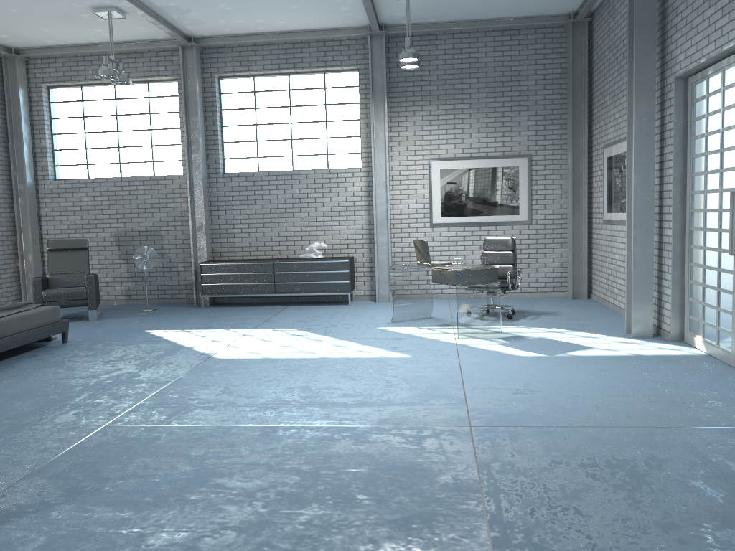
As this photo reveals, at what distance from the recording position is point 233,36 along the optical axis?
9356 millimetres

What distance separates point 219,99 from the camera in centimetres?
983

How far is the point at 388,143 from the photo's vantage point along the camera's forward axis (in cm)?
934

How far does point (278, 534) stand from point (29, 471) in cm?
162

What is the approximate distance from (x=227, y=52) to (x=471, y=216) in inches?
174

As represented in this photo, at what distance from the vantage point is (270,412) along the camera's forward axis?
4307mm

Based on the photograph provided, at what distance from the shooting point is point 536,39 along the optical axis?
9.14 m

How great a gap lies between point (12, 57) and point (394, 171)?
6104 mm

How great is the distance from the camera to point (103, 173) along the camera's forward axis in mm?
10205

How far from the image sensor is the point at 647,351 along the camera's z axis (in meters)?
5.73

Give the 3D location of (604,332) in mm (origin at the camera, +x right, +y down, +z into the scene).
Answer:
(2480, 598, 6674)

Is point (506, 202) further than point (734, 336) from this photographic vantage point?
Yes

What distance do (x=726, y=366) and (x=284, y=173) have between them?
659 cm

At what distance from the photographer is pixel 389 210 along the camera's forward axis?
30.5 feet

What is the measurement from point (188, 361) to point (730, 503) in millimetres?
4511

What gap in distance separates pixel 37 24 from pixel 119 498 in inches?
308

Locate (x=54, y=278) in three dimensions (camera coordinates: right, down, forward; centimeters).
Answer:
(-435, 4, 885)

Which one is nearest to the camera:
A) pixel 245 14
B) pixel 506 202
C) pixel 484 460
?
pixel 484 460

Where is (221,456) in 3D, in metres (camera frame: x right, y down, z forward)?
(-0.81, 1.00, 3.53)

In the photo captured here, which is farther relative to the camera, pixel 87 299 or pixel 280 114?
pixel 280 114

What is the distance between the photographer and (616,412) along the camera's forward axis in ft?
13.3

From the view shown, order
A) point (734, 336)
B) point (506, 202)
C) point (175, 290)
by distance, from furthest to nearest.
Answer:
point (175, 290) → point (506, 202) → point (734, 336)

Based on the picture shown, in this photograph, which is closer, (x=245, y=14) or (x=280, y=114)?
(x=245, y=14)
